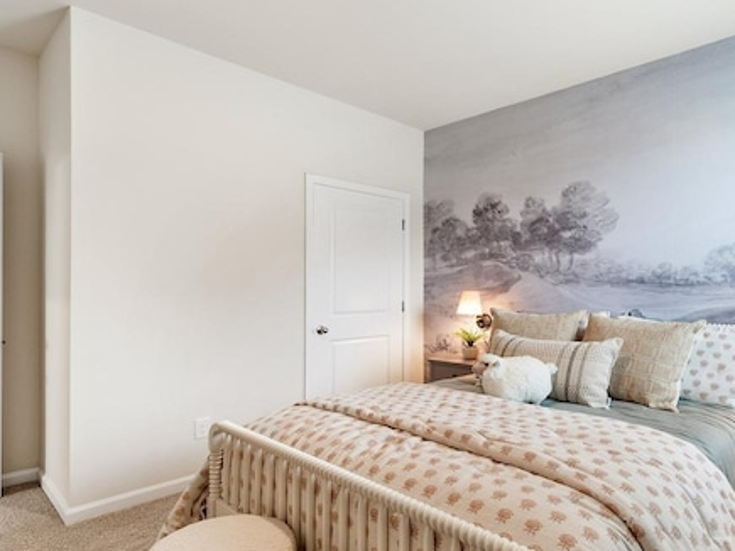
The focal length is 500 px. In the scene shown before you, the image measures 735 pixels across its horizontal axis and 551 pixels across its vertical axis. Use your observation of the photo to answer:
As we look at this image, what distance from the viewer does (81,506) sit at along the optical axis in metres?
2.64

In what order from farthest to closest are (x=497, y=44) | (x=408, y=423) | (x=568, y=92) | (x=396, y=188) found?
(x=396, y=188) → (x=568, y=92) → (x=497, y=44) → (x=408, y=423)

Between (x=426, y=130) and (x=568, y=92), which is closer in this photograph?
(x=568, y=92)

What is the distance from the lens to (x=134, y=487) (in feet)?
9.23

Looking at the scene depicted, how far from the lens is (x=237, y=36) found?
9.53 ft

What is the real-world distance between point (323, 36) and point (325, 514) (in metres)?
2.44

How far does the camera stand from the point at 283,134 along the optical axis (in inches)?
137

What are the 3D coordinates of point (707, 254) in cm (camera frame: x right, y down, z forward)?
(194, -12, 268)

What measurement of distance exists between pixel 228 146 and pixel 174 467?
1921 millimetres

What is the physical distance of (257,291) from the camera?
3325 millimetres

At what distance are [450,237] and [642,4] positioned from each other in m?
2.15

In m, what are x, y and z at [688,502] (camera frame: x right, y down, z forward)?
(0.91, 0.64, 1.31)

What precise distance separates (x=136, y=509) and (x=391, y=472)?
1.93 m

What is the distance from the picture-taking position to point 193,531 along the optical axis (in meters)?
1.62

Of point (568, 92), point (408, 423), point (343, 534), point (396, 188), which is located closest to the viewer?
point (343, 534)

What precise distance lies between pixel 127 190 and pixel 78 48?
713 mm

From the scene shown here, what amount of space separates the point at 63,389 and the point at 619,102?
362cm

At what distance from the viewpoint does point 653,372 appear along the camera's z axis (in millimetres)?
2190

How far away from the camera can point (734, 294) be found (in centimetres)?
255

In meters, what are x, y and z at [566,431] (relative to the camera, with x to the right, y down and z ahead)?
(0.68, 0.53, 1.62)

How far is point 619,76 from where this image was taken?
3.09 m

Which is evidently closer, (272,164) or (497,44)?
(497,44)
